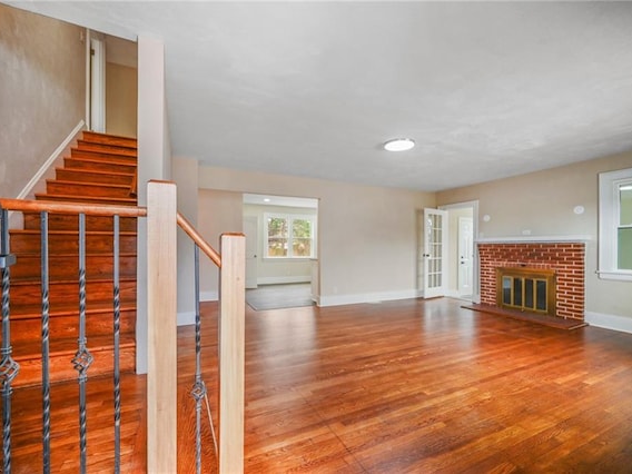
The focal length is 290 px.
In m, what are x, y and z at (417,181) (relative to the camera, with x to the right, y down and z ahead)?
(1.90, -1.03, 5.38)

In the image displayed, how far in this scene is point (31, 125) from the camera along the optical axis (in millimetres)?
2694

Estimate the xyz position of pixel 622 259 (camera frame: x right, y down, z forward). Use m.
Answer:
(3.97, 0.30, 3.70)

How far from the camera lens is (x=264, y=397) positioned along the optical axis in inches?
81.3

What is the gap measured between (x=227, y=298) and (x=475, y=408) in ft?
6.08

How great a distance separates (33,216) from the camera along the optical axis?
255 centimetres

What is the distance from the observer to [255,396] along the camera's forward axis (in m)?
2.08

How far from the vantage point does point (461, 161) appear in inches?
161

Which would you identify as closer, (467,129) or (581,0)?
(581,0)

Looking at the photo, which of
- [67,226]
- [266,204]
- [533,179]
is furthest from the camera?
[266,204]

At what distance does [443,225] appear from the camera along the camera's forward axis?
6.21 m

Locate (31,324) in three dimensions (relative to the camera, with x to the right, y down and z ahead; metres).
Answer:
(-1.83, 0.56, 1.89)

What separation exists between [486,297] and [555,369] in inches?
114

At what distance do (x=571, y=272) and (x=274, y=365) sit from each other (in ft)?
14.4

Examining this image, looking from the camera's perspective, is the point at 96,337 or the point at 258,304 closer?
the point at 96,337

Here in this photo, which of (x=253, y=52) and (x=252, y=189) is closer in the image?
(x=253, y=52)

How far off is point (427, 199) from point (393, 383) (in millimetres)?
4936

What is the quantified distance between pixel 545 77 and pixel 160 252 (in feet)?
8.80

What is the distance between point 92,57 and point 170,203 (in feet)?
17.5

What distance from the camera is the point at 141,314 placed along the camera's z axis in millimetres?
1962

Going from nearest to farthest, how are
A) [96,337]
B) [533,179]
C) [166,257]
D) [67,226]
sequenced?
[166,257]
[96,337]
[67,226]
[533,179]

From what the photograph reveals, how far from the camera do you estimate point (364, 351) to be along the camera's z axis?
2.96 m

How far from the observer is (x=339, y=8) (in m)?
1.47
